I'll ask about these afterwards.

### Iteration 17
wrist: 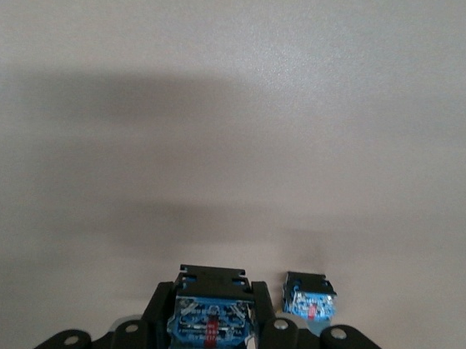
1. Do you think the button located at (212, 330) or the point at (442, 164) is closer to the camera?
the button located at (212, 330)
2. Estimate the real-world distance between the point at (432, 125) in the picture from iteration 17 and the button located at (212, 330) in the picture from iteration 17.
20.7 centimetres

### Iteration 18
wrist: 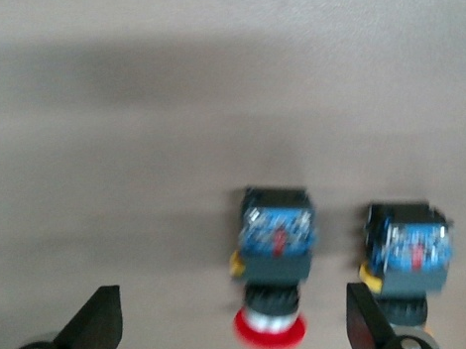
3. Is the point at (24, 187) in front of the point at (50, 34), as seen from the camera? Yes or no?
no
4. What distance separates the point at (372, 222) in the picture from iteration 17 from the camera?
25.0 centimetres
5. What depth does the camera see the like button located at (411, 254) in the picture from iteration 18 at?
18.0 centimetres
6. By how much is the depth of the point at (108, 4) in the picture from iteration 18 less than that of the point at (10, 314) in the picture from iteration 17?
9.0 centimetres
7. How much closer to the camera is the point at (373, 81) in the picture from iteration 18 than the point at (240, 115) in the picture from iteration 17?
4.6 centimetres
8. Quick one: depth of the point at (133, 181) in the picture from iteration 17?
23.3 centimetres
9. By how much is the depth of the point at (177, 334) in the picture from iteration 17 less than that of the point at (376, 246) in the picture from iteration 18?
5.8 centimetres
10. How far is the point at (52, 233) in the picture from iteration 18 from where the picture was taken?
20.8 centimetres
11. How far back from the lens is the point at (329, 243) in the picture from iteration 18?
20.8 centimetres
